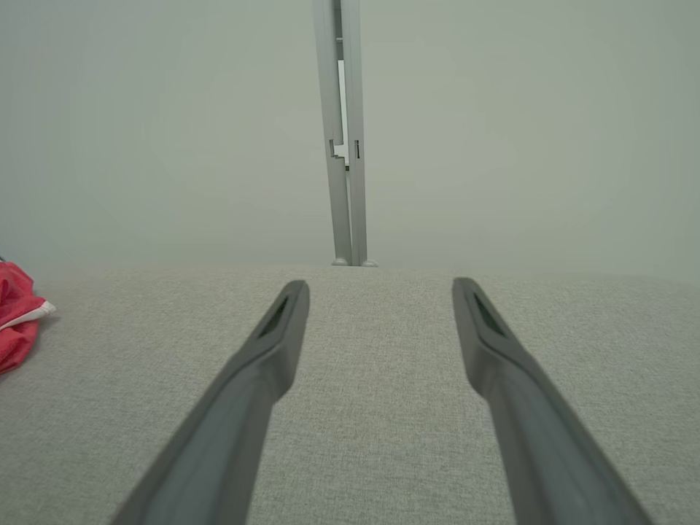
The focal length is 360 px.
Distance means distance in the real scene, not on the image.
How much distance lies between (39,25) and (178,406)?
2.989 ft

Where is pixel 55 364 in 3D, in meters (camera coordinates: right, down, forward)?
(-0.270, 0.094, 0.335)

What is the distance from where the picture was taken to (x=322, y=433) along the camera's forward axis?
25.1 cm

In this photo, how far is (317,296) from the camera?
41.6 cm

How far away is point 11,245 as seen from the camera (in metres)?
1.007

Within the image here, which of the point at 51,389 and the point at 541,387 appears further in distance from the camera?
the point at 51,389

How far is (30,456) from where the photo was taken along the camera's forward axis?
25.0 centimetres

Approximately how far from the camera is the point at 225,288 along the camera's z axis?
0.449 meters

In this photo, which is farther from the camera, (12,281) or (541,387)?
(12,281)

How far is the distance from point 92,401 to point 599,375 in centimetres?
40.9

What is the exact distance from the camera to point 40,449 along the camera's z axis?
0.837 feet

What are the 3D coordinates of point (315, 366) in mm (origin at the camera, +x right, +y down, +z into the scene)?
(-29, 89, 308)

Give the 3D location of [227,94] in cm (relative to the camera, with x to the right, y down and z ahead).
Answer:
(-24.3, -33.7, 72.6)

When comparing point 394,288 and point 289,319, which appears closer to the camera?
point 289,319

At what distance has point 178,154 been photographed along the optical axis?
2.627ft

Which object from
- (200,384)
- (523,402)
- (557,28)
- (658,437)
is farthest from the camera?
(557,28)

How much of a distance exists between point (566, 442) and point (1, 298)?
49.5 cm

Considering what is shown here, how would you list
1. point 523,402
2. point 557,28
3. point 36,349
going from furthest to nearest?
1. point 557,28
2. point 36,349
3. point 523,402

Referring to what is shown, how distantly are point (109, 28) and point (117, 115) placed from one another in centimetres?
16.8

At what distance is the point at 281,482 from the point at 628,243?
782 millimetres

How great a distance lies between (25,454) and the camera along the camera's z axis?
9.95 inches

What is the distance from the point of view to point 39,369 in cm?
33.0

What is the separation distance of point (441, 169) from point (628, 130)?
0.334 m
